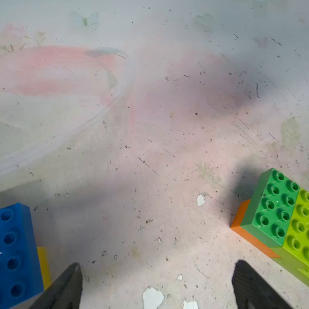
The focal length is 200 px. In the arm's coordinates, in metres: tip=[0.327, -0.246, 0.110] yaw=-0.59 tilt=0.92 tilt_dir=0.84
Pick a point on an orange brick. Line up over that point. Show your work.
Orange brick: pixel (255, 241)
Spot straight below the gripper: (138, 257)
Error right in the image ≈ 0.114 m
Error up in the image ≈ 0.013 m
Image right, in the arm's axes = (cos(yaw), sin(yaw)) = (cos(-0.59), sin(-0.59)) = (0.831, -0.556)
Image up, in the arm's axes = (-sin(yaw), cos(yaw)) = (0.556, 0.831)
Move = error right * image right + error up * image up = 0.114 * (0.831, -0.556) + 0.013 * (0.556, 0.831) = (0.102, -0.053) m
New position = tip + move = (0.327, -0.246) + (0.102, -0.053) = (0.429, -0.299) m
Length of the move = sqrt(0.102^2 + (-0.053)^2) = 0.115 m
Lined up to begin with (within 0.02 m)? 0.115 >= 0.02, so no
